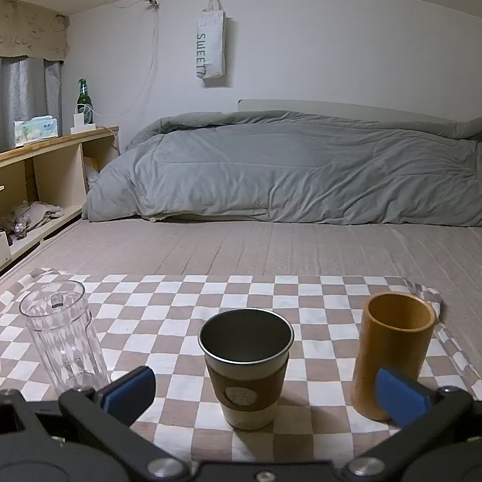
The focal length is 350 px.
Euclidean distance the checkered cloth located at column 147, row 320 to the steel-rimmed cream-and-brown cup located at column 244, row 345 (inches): 8.8
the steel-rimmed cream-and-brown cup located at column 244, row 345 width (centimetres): 7.0
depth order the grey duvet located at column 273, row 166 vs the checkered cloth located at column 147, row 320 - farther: grey duvet
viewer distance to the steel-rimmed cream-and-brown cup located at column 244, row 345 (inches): 13.1
